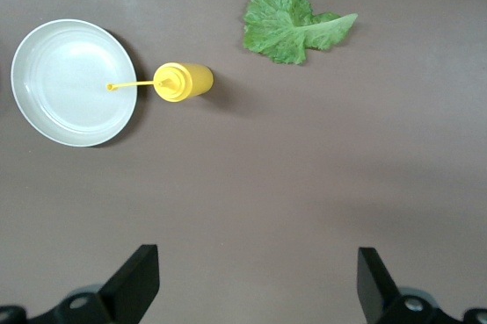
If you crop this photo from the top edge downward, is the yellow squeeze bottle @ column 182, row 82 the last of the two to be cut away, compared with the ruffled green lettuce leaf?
Yes
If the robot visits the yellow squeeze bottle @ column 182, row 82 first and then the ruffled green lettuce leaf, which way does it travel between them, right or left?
Right
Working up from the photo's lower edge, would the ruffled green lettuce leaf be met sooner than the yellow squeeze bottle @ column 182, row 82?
No
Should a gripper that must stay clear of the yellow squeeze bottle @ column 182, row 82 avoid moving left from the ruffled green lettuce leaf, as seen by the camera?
Yes
